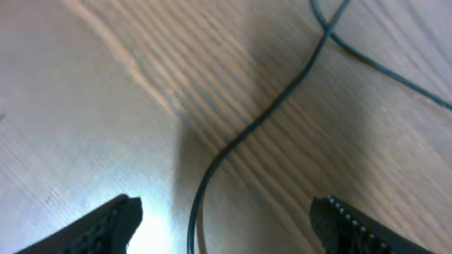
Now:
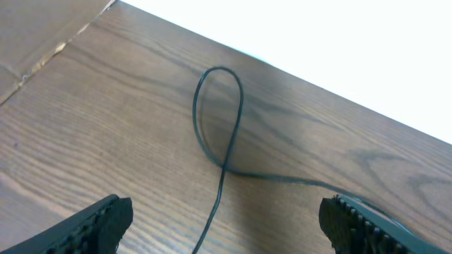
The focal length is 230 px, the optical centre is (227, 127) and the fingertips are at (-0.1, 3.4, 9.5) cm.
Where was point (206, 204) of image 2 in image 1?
[285, 73]
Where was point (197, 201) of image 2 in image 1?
[273, 62]
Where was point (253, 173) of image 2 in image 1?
[364, 57]
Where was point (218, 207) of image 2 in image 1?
[301, 82]
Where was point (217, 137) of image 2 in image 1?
out of view
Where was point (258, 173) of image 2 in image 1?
[370, 59]
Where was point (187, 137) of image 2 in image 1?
out of view
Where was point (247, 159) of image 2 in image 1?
[361, 34]
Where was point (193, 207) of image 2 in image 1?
[265, 68]
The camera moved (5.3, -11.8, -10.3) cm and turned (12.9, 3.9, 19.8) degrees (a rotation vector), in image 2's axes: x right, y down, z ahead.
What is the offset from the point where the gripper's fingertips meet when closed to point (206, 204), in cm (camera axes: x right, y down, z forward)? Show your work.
Same point in image 1: (285, 73)
Lens distortion: small
Corrected for the turn = (285, 73) rotated by (-12.9, -3.9, -19.8) degrees = (255, 112)
Disparity in y = 112 - 204 = -92 px
Pixels from centre = 112 - 127 = -15 px
Depth = (focal length × move down - pixels from centre × move ahead) / disparity = (230 × (-11.8) - (-15) × (-10.3)) / (-92) = (-2714 - 154.5) / (-92) = -2868.5 / (-92) = 31.2 cm
Right of the camera ≈ -2.8 cm
Down from the camera ≈ 10.6 cm
Offset = (right, down, depth) - fingertips = (-2.8, 10.6, 31.2) - (-0.1, 3.4, 9.5) = (-2.7, 7.2, 21.7) cm
If I closed now, would that point be between the fingertips? no
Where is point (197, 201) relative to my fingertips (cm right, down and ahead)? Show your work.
Same point in image 1: (273, 62)
Lens distortion: small
Corrected for the turn = (273, 62) rotated by (-12.9, -3.9, -19.8) degrees = (241, 106)
Disparity in y = 106 - 201 = -95 px
Pixels from centre = 106 - 127 = -21 px
Depth = (focal length × move down - pixels from centre × move ahead) / disparity = (230 × (-11.8) - (-21) × (-10.3)) / (-95) = (-2714 - 216.3) / (-95) = -2930.3 / (-95) = 30.8 cm
Right of the camera = (x - centre x) × depth / focal length = (197 - 227) × 30.8 / 230 = -4.0 cm
Down from the camera = (y - centre y) × depth / focal length = (201 - 127) × 30.8 / 230 = 9.9 cm
Offset = (right, down, depth) - fingertips = (-4.0, 9.9, 30.8) - (-0.1, 3.4, 9.5) = (-3.9, 6.5, 21.3) cm
If I closed now, would that point be between the fingertips? no
